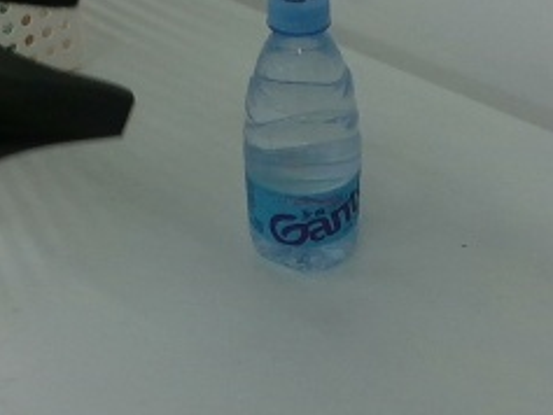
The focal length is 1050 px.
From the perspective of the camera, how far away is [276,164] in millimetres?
568

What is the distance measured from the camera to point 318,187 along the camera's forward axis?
0.571 m

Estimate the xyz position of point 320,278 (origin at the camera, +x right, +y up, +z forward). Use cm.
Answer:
(2.5, -4.1, 60.0)

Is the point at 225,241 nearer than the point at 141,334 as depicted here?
No

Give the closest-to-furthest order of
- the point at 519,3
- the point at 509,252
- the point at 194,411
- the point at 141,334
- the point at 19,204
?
1. the point at 194,411
2. the point at 141,334
3. the point at 509,252
4. the point at 19,204
5. the point at 519,3

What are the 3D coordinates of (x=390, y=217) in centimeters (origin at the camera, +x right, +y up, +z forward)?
(7.0, -0.6, 64.3)

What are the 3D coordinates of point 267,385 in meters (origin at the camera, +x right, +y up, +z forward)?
(-0.005, -0.091, 0.534)

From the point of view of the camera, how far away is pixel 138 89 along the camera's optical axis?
2.516ft

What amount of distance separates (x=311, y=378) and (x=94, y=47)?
385 millimetres

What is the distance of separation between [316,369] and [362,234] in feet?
0.380

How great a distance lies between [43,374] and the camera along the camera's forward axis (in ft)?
1.789

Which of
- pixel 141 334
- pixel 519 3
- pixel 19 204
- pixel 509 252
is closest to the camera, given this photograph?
pixel 141 334

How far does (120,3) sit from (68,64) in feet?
0.350

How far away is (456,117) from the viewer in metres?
0.729

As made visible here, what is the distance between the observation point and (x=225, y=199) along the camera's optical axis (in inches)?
26.08

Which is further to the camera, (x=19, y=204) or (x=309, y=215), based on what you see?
(x=19, y=204)

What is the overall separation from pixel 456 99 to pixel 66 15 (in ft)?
0.946

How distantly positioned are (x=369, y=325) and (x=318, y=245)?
0.056 meters

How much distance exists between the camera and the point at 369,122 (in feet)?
2.385

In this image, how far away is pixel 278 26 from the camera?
0.531m

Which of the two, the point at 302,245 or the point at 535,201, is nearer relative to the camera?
the point at 302,245

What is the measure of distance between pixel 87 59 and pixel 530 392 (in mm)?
440

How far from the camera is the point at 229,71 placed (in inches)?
30.96
